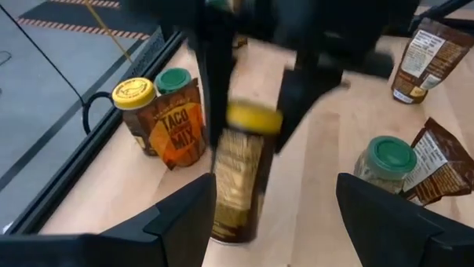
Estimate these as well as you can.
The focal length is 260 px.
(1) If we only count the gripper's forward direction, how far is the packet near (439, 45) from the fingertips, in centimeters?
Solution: 30.6 centimeters.
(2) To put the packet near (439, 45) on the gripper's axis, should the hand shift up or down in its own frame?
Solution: Up.
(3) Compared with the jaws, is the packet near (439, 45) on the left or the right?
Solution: Right.
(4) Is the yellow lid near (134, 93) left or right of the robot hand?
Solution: Left.
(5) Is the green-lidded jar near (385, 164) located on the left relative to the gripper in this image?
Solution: No.
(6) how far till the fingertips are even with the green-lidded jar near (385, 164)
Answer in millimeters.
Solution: 115 millimeters.
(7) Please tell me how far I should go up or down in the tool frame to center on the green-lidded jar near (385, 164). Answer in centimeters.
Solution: Down: 4.1 centimeters.
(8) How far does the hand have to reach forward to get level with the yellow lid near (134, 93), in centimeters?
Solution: 20.2 centimeters.
